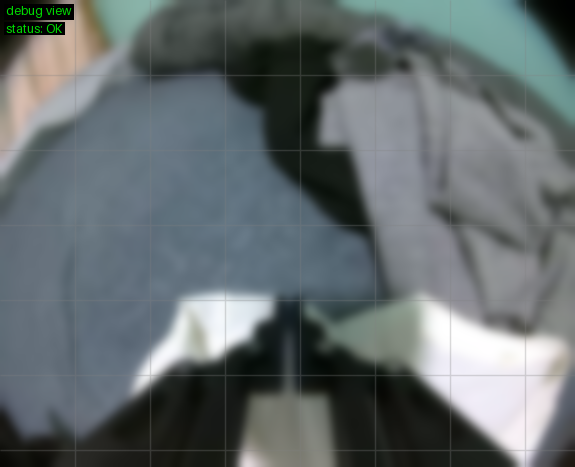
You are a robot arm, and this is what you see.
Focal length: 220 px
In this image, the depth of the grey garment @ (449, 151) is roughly 10.6 centimetres.
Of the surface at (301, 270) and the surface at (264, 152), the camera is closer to the surface at (301, 270).
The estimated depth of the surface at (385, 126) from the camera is 13.8 centimetres.
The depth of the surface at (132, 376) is 11.9 centimetres.
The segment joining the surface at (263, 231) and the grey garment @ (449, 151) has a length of 14.9 centimetres.
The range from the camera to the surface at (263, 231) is 17.0 centimetres.
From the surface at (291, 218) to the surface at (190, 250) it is 8.6 centimetres.
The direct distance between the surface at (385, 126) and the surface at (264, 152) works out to 12.3 centimetres.
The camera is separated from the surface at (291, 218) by 17.5 centimetres.
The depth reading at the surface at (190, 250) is 16.7 centimetres.
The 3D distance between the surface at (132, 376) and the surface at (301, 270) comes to 16.2 centimetres.
